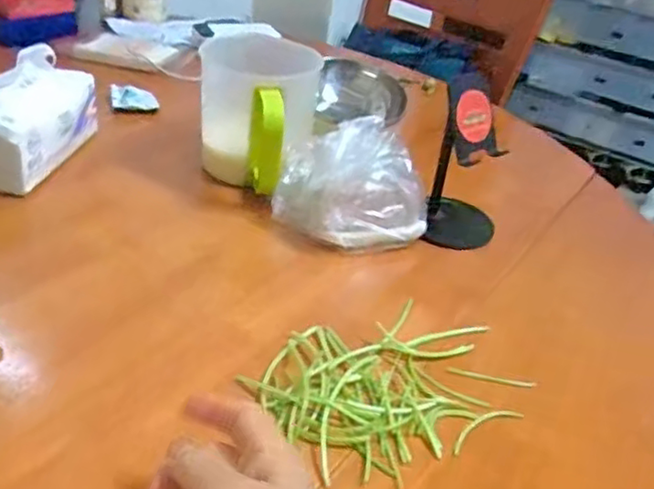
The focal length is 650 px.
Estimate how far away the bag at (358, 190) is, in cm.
63.5
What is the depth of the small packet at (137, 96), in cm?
87.1
